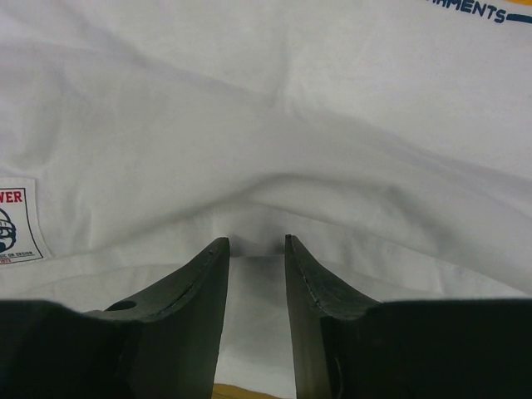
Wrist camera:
Which would be closer to the fingertips, the white cloth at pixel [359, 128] or the sewn label at pixel [21, 238]?
Answer: white cloth
